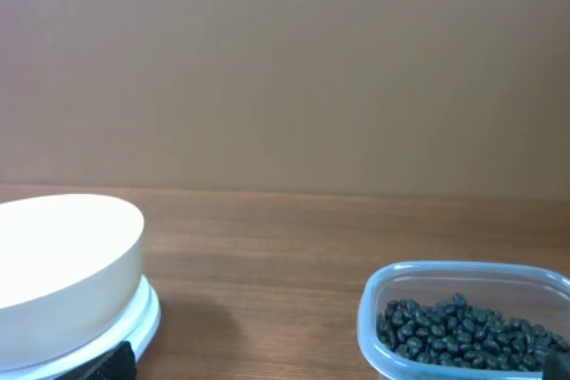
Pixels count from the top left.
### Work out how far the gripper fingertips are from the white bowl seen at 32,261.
37.9 centimeters.

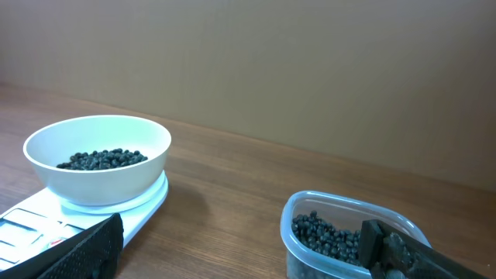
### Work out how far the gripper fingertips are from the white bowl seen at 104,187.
23.7 centimeters.

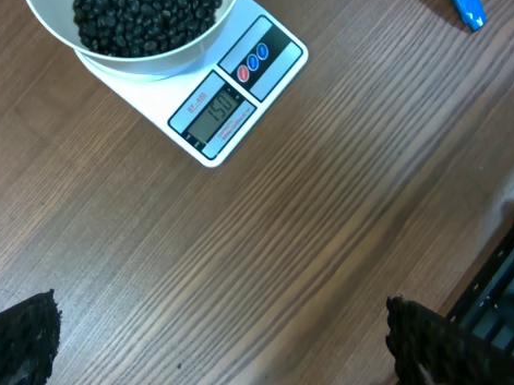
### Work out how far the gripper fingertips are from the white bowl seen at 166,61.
21.7 centimeters.

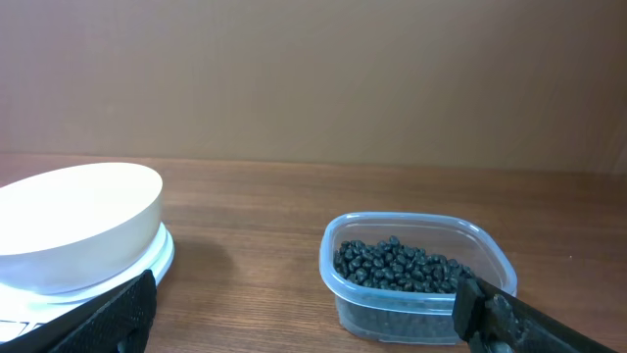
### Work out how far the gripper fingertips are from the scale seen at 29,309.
32.4 centimeters.

